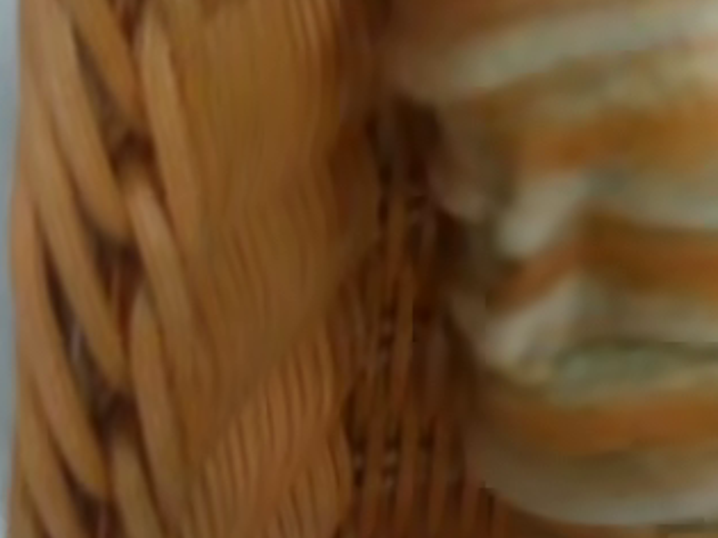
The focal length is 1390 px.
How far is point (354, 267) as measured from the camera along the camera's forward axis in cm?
21.6

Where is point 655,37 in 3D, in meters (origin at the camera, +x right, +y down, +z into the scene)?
(0.036, -0.028, 0.166)

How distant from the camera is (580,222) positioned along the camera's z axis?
0.591 ft

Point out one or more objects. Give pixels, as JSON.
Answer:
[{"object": "long bread", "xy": [668, 204]}]

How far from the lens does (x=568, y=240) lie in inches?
7.16

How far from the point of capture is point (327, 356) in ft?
0.702

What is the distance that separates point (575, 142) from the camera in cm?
17.5

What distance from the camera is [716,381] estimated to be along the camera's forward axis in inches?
7.04

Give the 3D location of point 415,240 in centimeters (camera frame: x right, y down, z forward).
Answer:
(0.9, -0.4, 21.9)

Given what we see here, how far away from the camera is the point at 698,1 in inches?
6.44

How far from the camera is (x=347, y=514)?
0.234m
